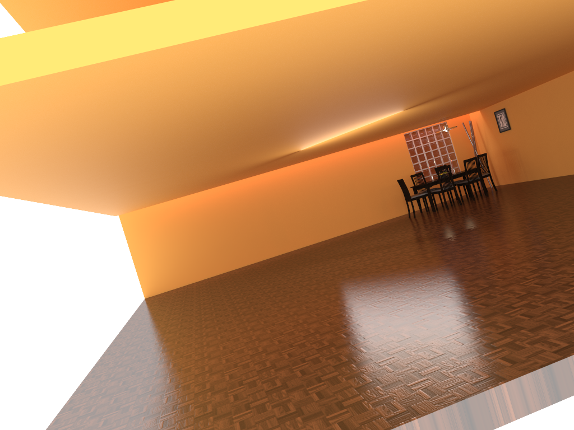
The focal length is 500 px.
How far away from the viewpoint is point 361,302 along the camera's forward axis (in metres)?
4.29

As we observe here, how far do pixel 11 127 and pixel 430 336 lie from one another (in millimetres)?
2491

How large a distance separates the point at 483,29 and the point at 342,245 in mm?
5827

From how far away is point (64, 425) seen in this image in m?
3.37

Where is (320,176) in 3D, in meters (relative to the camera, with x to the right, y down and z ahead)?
(0.73, -0.84, 10.68)

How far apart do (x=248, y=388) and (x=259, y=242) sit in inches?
291

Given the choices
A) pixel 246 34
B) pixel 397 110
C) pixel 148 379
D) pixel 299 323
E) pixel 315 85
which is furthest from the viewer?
pixel 397 110

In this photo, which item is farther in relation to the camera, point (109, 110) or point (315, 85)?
point (315, 85)

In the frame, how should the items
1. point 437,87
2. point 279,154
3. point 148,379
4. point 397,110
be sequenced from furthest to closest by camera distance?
1. point 279,154
2. point 397,110
3. point 437,87
4. point 148,379

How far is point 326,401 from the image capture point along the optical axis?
97.5 inches

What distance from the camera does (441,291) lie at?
3.85 meters

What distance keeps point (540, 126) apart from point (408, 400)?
8613 millimetres

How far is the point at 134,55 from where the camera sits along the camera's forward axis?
1897 mm

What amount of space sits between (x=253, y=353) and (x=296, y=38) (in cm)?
237

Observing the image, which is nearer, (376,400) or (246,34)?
(246,34)

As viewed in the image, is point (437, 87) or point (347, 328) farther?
point (437, 87)

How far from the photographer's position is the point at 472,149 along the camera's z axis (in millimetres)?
11334

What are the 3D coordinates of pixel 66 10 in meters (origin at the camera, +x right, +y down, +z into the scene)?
(-2.82, -2.63, 6.37)

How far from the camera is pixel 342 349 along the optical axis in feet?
10.5

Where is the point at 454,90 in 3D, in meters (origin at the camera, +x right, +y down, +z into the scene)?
(2.01, -1.50, 5.97)

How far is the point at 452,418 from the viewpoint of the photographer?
2071 millimetres

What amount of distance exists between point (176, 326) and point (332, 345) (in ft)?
9.84

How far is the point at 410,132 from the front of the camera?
11082 mm
